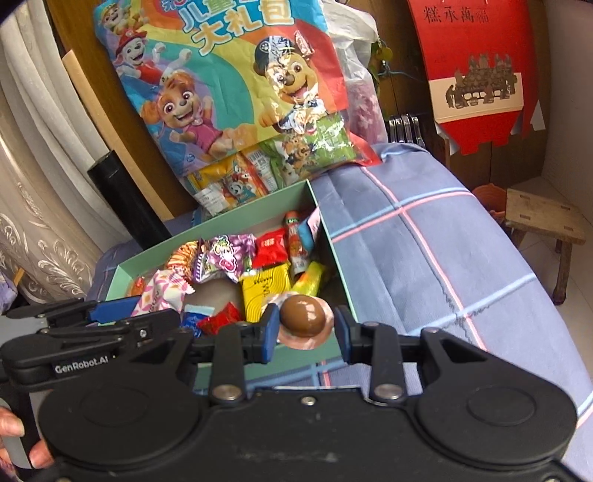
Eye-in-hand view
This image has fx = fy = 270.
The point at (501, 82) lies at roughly 54 cm from the camera.
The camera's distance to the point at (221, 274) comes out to 36 cm.
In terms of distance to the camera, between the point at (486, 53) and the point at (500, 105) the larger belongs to the point at (500, 105).
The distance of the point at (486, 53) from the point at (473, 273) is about 68 cm.
